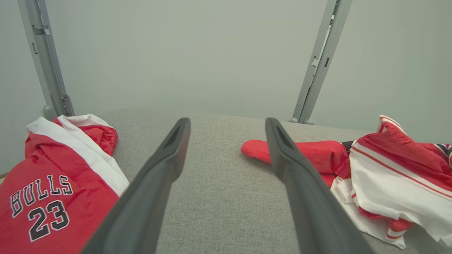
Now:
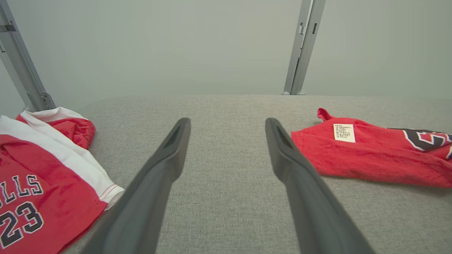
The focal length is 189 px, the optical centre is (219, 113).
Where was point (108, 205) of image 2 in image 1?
hidden
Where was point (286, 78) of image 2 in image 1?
[296, 105]
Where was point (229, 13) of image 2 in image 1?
[248, 40]
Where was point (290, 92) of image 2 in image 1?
[299, 119]
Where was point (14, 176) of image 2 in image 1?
[49, 175]
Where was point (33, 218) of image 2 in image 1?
[61, 216]
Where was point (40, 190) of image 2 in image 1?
[70, 191]
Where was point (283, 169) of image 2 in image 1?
on the gripper
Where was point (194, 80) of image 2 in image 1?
[207, 98]
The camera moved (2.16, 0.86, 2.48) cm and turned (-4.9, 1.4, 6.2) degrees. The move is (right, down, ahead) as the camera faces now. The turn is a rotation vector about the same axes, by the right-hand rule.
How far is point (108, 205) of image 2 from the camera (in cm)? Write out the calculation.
Same point in image 1: hidden, so can't triangulate
Estimated depth ≈ 19.7 cm
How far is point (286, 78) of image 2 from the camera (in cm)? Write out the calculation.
Same point in image 1: (296, 105)
Lens distortion: small
Corrected for the turn = (296, 105) rotated by (4.9, -1.4, -6.2) degrees = (289, 81)
Parallax in x = 289 − 286 = 3 px, too small to triangulate
Estimated depth ≈ 74.0 cm
